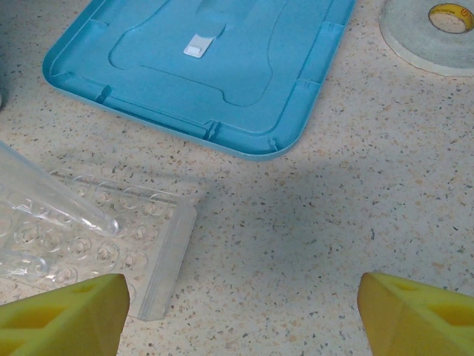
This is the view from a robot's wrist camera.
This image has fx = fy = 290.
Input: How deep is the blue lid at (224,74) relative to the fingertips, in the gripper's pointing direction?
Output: 207 mm
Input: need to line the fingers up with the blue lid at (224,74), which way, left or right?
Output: Left
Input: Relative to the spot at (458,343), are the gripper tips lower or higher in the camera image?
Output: Higher
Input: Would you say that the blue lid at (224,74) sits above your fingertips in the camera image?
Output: Yes
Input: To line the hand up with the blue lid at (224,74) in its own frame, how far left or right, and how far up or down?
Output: Left 14 mm, up 43 mm
